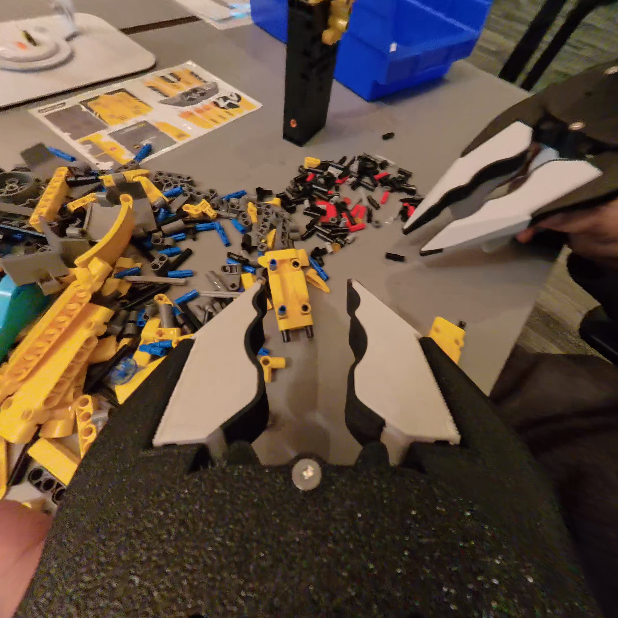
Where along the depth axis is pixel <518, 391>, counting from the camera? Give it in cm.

That's 25.8 cm.

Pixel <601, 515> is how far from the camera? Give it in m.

I'd estimate 0.147 m.

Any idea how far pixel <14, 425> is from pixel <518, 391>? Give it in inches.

My estimate is 14.8 in.

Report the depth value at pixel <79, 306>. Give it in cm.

Somewhere near 14.0 cm.

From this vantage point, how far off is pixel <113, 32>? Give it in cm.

Its depth is about 33.5 cm.

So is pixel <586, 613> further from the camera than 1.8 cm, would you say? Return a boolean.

true

